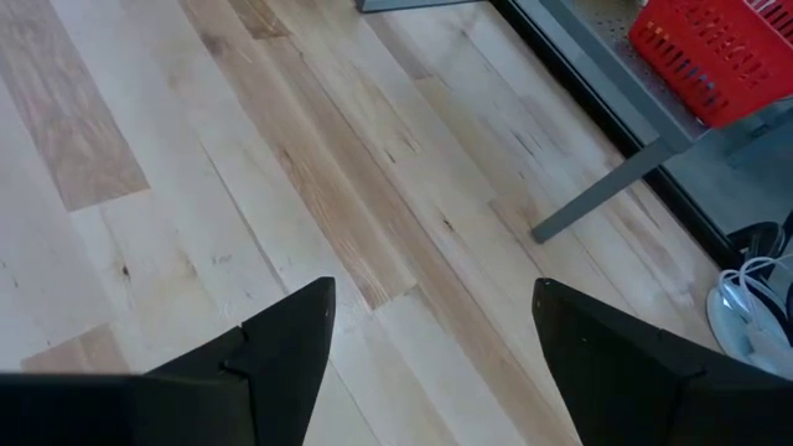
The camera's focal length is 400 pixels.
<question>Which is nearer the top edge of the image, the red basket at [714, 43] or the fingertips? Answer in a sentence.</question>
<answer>The red basket at [714, 43] is nearer the top of the image than the fingertips.</answer>
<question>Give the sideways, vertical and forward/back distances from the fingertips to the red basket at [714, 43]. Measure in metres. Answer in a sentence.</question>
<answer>Getting the fingertips onto the red basket at [714, 43] requires moving 0.18 m right, 0.07 m up and 0.16 m forward.</answer>
